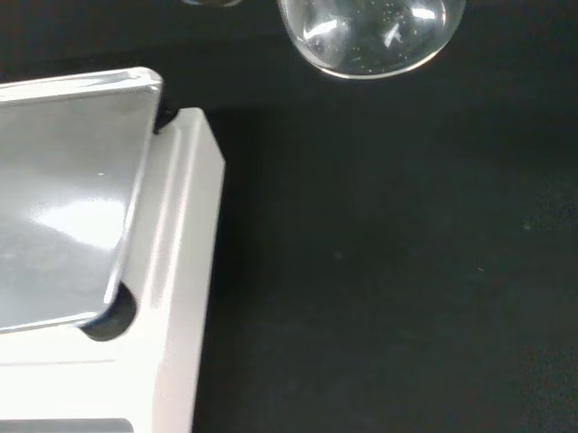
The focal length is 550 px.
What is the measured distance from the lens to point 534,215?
0.315 metres

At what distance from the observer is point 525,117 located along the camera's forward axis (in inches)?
14.10

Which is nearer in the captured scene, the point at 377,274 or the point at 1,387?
the point at 1,387

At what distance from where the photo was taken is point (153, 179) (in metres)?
0.288

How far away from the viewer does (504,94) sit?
37.2 centimetres

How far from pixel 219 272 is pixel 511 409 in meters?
0.167

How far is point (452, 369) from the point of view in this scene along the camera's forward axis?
0.886 ft

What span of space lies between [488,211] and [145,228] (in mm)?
191

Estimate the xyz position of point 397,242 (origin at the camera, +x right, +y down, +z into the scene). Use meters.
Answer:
(0.061, 0.014, 0.316)

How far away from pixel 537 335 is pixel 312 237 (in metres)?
0.129

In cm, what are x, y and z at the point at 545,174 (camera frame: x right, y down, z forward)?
(15.1, -2.5, 33.0)

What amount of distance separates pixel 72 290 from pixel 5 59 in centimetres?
33.2

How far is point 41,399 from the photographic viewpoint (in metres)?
0.229

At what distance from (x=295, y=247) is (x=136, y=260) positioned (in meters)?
0.100

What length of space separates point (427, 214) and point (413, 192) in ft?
0.059

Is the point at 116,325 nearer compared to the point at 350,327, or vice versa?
the point at 116,325

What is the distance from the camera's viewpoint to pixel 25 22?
1.680 ft

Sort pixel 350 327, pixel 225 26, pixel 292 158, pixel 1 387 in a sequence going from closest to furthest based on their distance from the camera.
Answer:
pixel 1 387 < pixel 350 327 < pixel 292 158 < pixel 225 26

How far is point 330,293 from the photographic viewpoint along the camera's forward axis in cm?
30.3

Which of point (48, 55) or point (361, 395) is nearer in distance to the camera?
point (361, 395)

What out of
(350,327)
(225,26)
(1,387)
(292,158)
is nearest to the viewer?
(1,387)

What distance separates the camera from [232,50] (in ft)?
1.455

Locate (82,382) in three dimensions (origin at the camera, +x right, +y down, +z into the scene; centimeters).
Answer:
(-8.6, 6.8, 23.0)
